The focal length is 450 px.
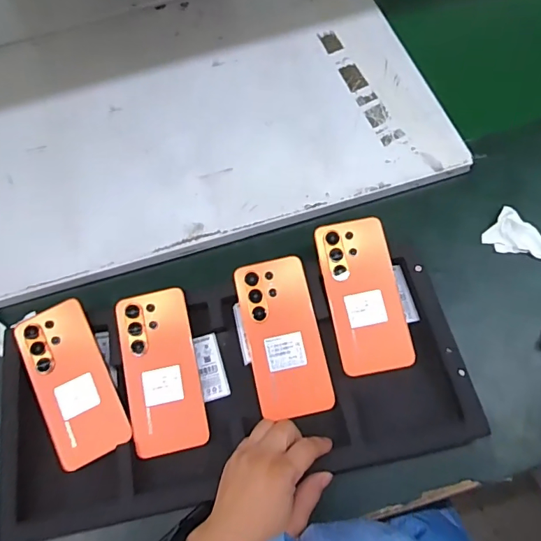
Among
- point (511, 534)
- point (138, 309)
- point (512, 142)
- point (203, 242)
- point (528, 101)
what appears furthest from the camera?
point (511, 534)

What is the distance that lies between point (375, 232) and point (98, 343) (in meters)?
0.329

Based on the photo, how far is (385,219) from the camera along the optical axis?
1.851 ft

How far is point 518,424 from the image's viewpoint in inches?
18.57

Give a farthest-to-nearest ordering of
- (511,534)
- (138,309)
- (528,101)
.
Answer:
(511,534)
(528,101)
(138,309)

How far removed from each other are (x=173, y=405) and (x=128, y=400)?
0.151 ft

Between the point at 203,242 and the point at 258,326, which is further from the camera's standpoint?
the point at 203,242

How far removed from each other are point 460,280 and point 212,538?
1.256 ft

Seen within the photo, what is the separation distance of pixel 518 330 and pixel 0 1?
3.330ft

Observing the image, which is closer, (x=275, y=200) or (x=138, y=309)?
(x=138, y=309)

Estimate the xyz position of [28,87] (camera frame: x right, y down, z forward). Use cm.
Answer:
(-35.0, -26.5, 64.7)

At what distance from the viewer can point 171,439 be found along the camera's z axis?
45.3cm

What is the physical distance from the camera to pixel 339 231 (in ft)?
1.690

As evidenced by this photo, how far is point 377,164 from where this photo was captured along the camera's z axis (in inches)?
23.16

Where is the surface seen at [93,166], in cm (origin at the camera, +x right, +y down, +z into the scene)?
(-24.1, -14.2, 61.2)

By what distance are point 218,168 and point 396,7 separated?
1.763 feet

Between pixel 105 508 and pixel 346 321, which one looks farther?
pixel 346 321

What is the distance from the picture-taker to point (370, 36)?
2.244 feet

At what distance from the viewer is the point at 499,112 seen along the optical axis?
834 millimetres

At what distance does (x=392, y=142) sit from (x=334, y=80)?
13.9 cm

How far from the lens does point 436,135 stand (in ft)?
1.946

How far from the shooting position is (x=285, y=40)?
2.291 ft

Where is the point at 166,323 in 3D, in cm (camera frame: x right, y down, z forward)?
(-11.2, 5.7, 49.0)
